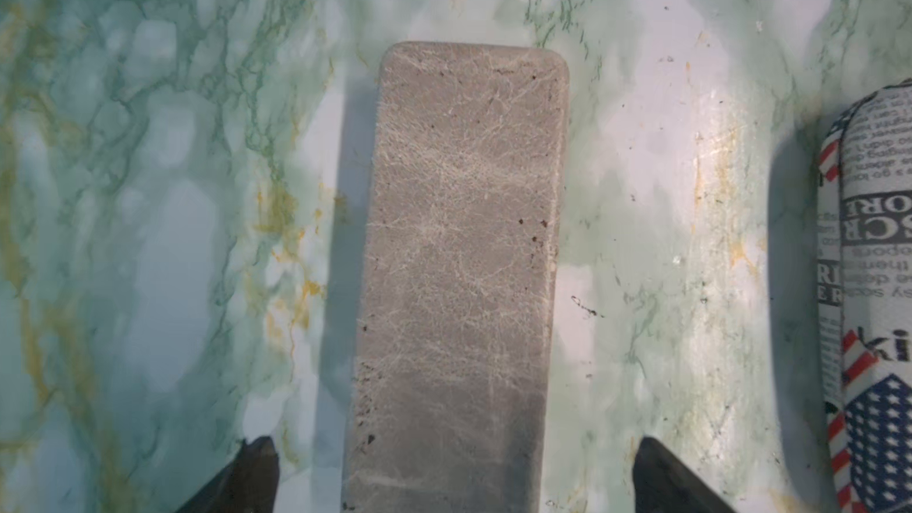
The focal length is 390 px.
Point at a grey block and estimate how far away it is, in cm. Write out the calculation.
Location: (443, 442)
Endpoints: (361, 294), (552, 309)
Span in pixels = sqrt((552 - 361)^2 + (309 - 294)^2) = 192 px
Actual span ≈ 6.5 cm
Distance from the camera = focal length * actual span / span in pixels = 390 * 6.5 / 192 = 13.2 cm
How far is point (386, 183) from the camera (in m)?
0.136
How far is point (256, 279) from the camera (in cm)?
17.1
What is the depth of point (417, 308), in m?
0.134
